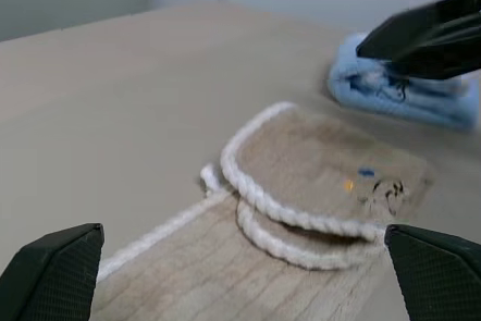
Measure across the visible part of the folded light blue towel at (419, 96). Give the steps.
Real size: about 14.2 cm
Edge pixels: (334, 61), (476, 120)
Size in the image = sqrt((476 - 334)^2 + (120 - 61)^2) = 154 px
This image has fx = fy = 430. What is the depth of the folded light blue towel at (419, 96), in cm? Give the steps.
Depth = focal length * real size / size in the image = 430 * 14.2 / 154 = 39.6 cm
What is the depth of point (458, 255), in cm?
7.7
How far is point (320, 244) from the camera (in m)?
0.234
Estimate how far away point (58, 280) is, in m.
0.075
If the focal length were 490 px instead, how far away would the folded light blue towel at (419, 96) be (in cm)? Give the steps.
Depth = focal length * real size / size in the image = 490 * 14.2 / 154 = 45.2 cm
